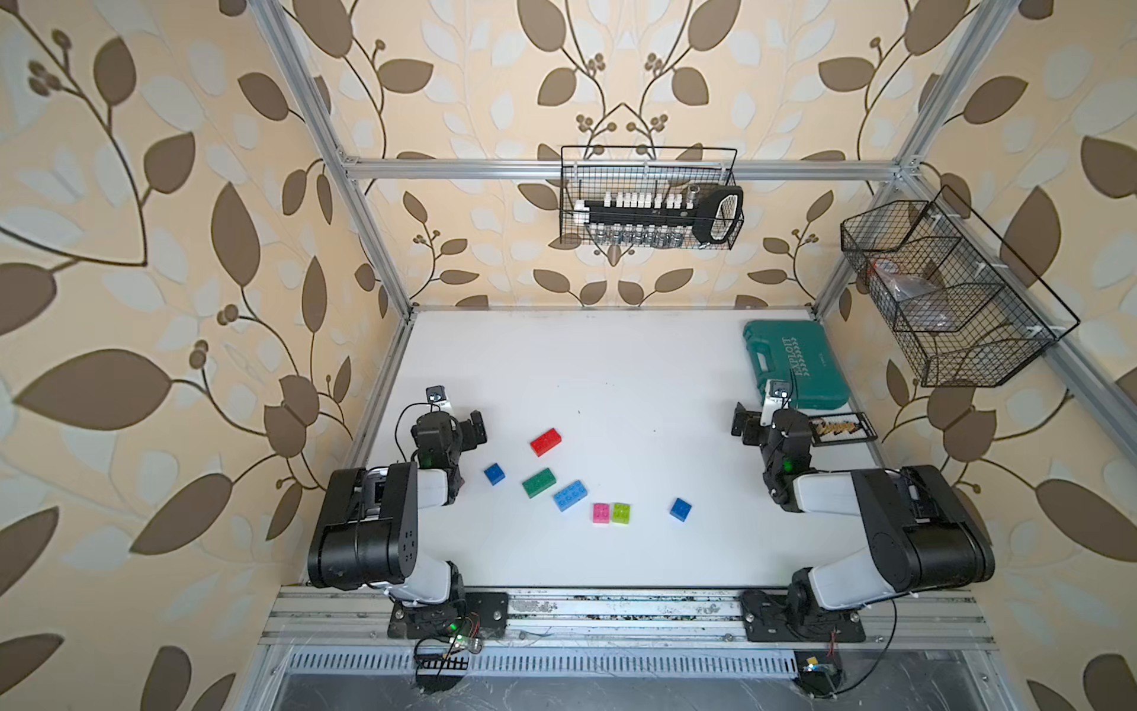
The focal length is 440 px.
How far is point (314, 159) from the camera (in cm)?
88.2
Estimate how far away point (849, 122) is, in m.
0.876
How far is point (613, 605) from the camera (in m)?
0.770
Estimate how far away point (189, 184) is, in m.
0.602
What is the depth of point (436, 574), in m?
0.640
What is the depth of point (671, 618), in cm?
76.3
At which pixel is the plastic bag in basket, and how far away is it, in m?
(922, 304), 0.713 m
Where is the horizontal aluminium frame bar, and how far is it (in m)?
(344, 170), 0.934 m
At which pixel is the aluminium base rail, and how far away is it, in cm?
(545, 621), 76.2 cm
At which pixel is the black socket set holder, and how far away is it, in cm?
(709, 214), 84.9 cm
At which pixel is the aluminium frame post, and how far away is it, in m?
(986, 25), 0.723 m
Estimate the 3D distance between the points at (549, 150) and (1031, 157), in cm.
81.4
